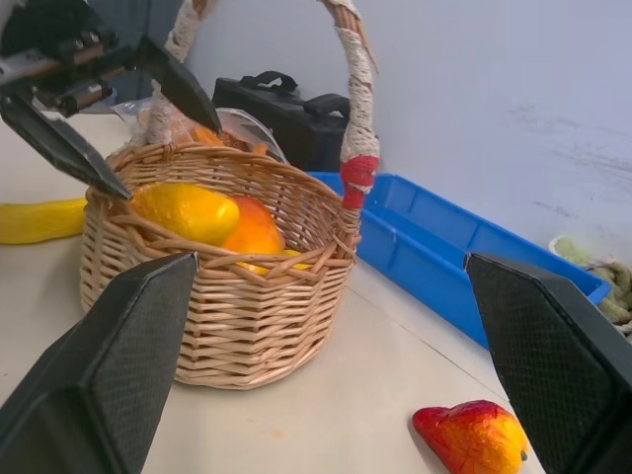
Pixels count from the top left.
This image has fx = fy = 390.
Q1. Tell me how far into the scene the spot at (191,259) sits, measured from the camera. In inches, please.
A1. 3.8 in

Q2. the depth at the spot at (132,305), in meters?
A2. 0.067 m

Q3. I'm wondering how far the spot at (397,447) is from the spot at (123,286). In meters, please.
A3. 0.244 m

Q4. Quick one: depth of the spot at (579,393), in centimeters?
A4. 6.1 cm

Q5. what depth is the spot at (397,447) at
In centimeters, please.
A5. 25.6 cm

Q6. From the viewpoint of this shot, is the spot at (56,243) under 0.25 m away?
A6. no

